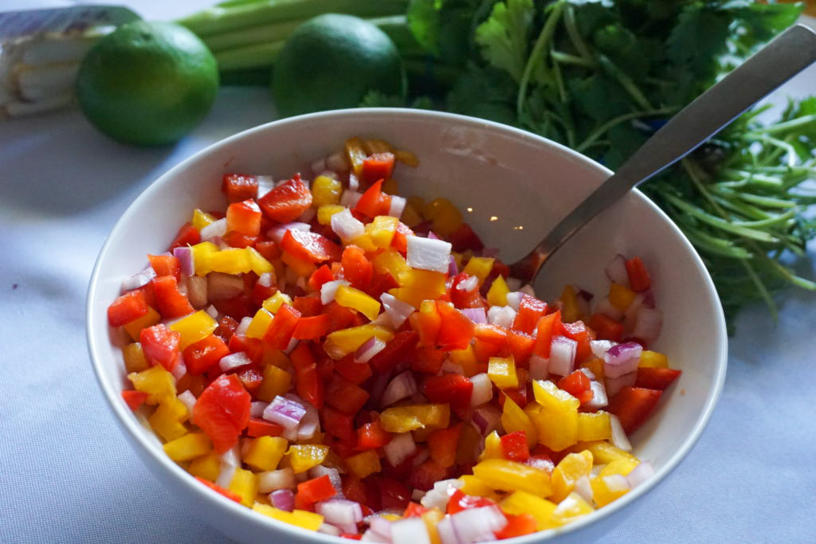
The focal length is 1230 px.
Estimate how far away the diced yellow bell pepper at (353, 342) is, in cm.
40.3
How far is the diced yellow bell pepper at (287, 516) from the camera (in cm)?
37.4
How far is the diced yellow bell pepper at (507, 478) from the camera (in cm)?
37.8
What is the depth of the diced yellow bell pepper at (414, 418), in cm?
40.1
